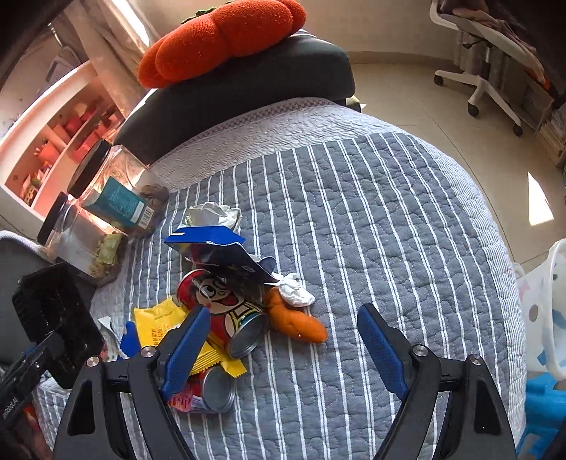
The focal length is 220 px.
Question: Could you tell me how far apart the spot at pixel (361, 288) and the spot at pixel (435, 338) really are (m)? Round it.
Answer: Roughly 0.09 meters

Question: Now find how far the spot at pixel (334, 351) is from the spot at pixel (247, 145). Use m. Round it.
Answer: Roughly 0.30 meters

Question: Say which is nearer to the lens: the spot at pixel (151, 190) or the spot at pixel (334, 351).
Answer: The spot at pixel (334, 351)

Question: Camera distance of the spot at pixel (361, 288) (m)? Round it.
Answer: Roughly 0.19 meters

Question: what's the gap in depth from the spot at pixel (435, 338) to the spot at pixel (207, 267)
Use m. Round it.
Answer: Roughly 0.06 meters

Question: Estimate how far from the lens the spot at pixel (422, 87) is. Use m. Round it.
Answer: Roughly 0.72 meters

